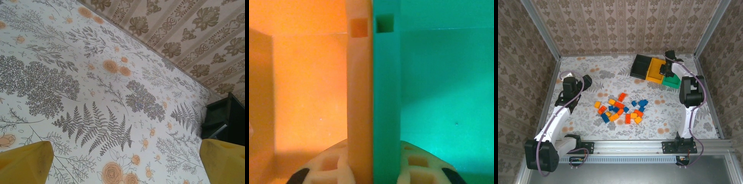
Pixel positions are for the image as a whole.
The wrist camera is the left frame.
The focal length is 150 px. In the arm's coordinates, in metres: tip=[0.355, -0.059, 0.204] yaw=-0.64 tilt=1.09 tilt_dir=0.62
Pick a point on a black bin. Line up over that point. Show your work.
Black bin: at (226, 119)
Spot straight below the gripper: (66, 169)
Offset right in the image ≈ 0.373 m
Offset up in the image ≈ 0.123 m
Image right, in the arm's axes = (cos(yaw), sin(yaw)) = (cos(-0.64), sin(-0.64)) = (0.802, -0.597)
Image up, in the arm's axes = (-sin(yaw), cos(yaw)) = (0.597, 0.802)
Move = offset right * image right + offset up * image up = 0.373 * (0.802, -0.597) + 0.123 * (0.597, 0.802) = (0.373, -0.124) m
Target = tip + move = (0.355, -0.059) + (0.373, -0.124) = (0.728, -0.183) m
Distance to move = sqrt(0.373^2 + (-0.124)^2) = 0.393 m
Lined up already (within 0.02 m)? 0.393 >= 0.02, so no
